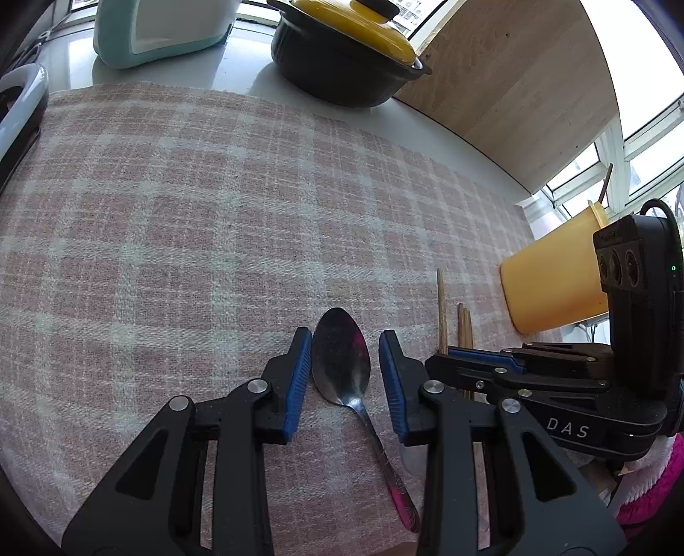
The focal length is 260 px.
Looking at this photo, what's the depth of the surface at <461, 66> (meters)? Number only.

0.271

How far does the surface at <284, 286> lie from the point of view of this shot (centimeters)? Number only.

13.3

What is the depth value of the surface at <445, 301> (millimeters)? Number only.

192

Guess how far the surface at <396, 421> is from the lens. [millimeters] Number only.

74

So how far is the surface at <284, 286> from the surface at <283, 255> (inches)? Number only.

0.7

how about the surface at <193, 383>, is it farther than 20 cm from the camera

No

